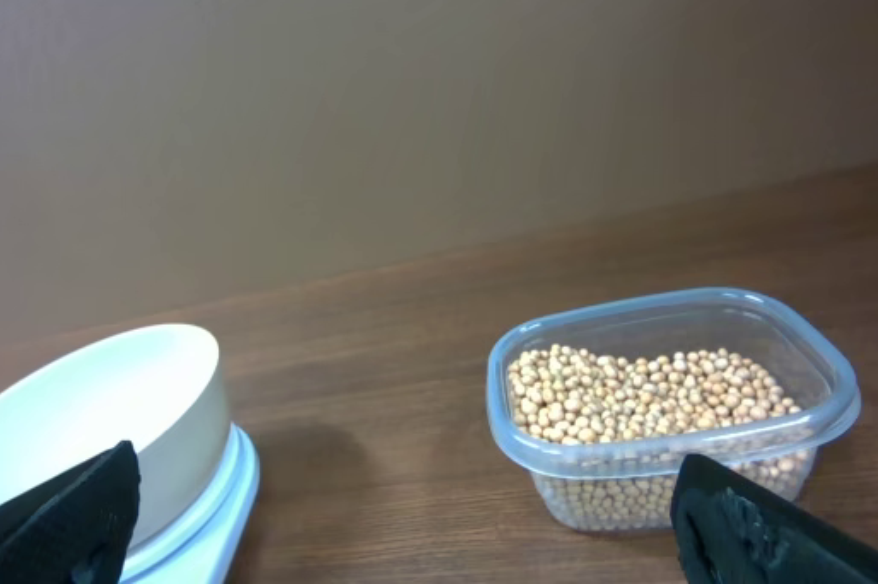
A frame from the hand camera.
| fingertips to the white bowl at <134, 388> | 0.359 m |
